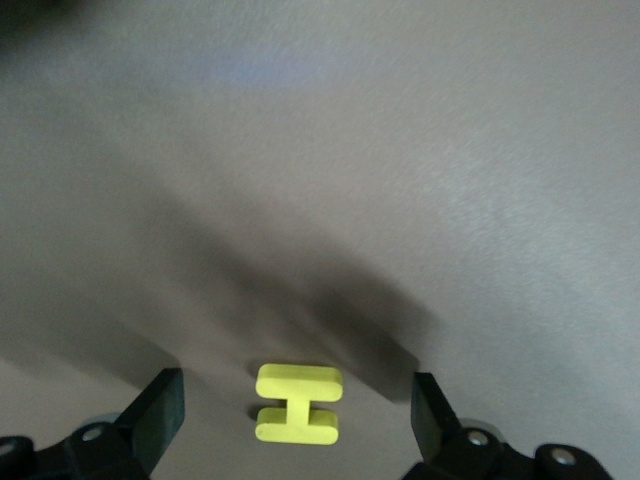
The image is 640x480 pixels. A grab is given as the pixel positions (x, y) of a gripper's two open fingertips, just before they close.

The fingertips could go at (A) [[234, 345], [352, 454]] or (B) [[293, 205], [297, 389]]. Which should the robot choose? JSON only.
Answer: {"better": "A", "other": "finger_hits_object"}

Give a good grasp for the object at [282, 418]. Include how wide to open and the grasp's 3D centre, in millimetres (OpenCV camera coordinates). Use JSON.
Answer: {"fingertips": [[284, 479], [313, 310]], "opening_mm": 80, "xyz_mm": [-10, 61, 148]}

